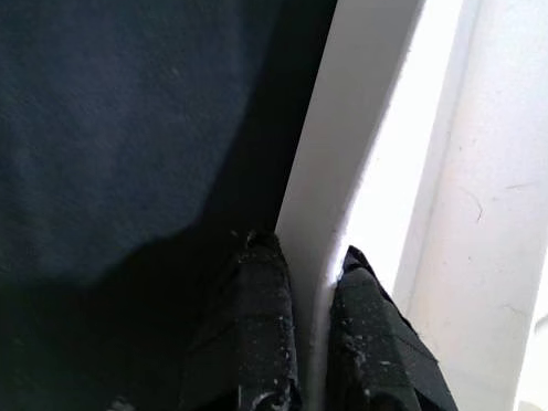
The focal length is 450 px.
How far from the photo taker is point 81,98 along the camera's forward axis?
0.085 meters

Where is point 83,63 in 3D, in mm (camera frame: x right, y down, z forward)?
(-35, -26, 81)

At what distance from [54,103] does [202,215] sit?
3.7 cm

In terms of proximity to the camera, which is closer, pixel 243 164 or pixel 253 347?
pixel 253 347

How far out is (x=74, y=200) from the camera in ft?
0.273

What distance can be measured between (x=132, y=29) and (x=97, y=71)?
11 millimetres

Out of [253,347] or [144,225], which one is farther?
[144,225]

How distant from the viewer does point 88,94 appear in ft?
0.281

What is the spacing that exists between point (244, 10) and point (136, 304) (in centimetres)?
7.1

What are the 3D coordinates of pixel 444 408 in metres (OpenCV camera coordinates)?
(0.025, 0.030, 0.067)

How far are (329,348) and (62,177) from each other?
0.185 feet

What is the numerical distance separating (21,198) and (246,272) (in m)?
0.042

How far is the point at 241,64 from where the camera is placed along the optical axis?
0.331 ft

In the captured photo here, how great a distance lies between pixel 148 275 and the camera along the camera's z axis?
0.093 meters

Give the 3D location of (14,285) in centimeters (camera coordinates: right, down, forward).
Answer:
(-4.8, 1.5, 8.0)

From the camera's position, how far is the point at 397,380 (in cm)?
6.6

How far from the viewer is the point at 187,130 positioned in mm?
95

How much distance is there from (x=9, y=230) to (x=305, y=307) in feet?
0.180

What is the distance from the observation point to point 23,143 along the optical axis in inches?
3.03

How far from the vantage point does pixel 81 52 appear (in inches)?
3.17

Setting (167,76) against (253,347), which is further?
(167,76)
